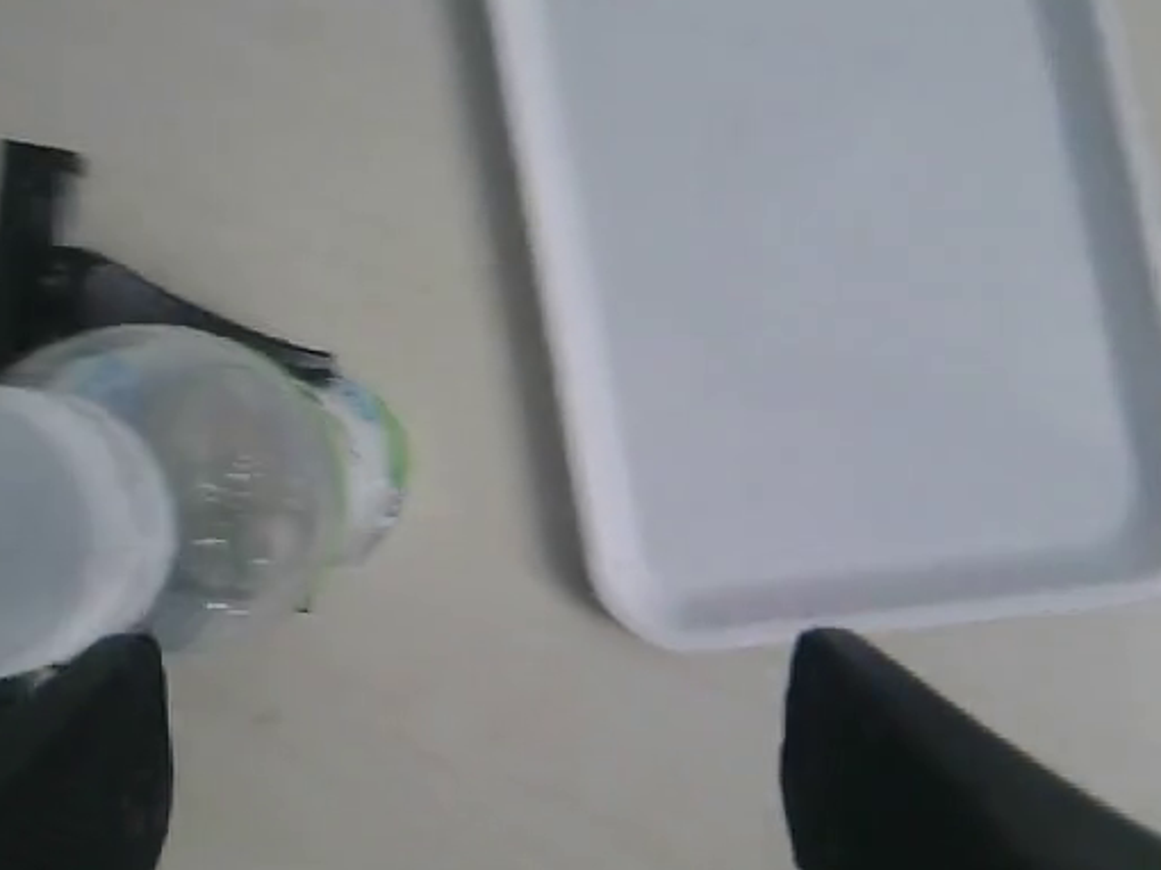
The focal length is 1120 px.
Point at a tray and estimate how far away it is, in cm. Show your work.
Position in the image: (859, 285)
Edges: (543, 298), (1152, 190)
Apparent size = sqrt((1152 - 543)^2 + (298 - 190)^2) = 619 px
True size ≈ 19.5 cm
Distance = focal length * true size / apparent size = 1120 * 19.5 / 619 = 35.3 cm
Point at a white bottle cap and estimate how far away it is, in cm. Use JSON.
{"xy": [3, 515], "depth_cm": 14.6}
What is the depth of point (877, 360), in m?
0.367
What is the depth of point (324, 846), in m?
0.369
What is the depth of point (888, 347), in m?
0.367
